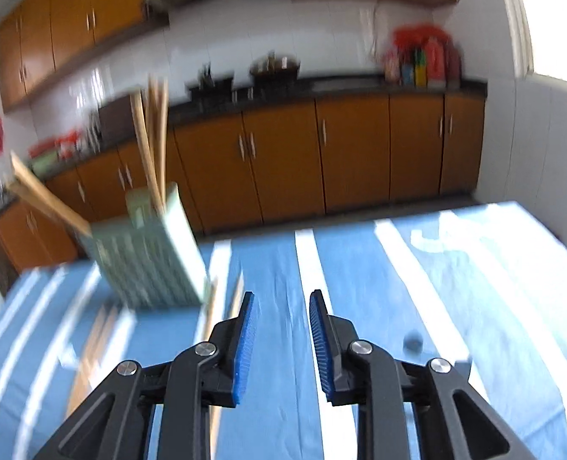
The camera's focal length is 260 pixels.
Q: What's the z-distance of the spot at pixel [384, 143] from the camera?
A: approx. 1366 mm
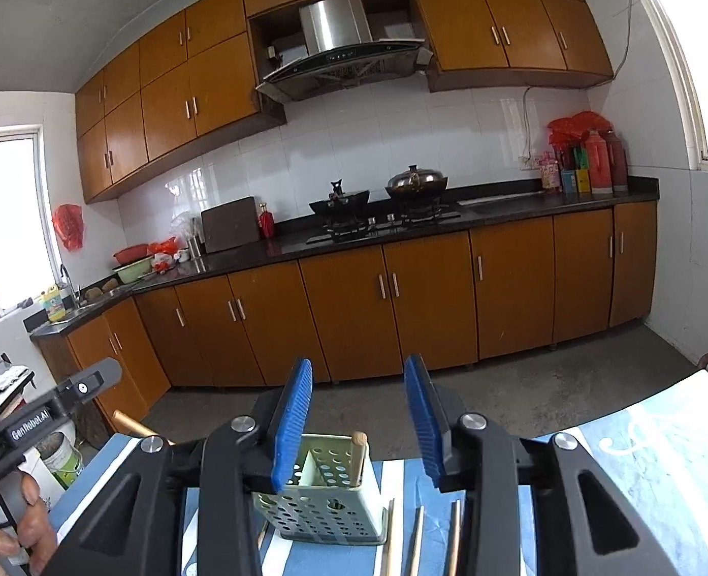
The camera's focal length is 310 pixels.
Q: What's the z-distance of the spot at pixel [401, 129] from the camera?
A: approx. 1667 mm
